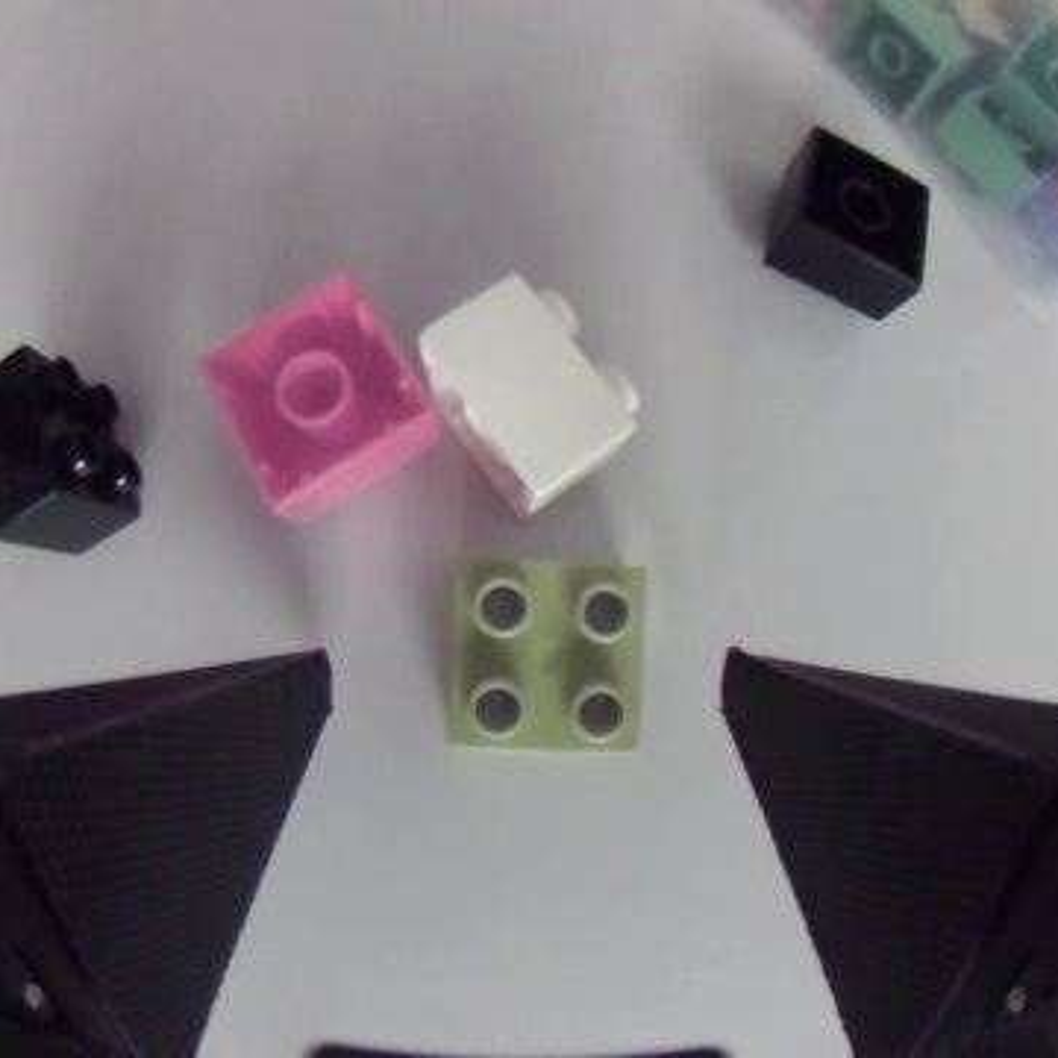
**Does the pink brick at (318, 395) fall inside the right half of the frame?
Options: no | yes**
no

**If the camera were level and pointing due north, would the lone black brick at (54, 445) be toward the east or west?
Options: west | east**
west

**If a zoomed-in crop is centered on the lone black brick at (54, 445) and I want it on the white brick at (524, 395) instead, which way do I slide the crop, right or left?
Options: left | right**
right

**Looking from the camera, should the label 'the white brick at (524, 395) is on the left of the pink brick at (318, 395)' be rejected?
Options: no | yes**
yes

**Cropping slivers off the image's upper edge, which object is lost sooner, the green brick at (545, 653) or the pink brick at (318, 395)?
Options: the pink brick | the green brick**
the pink brick

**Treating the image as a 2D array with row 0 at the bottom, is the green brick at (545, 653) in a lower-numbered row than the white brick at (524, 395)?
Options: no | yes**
yes

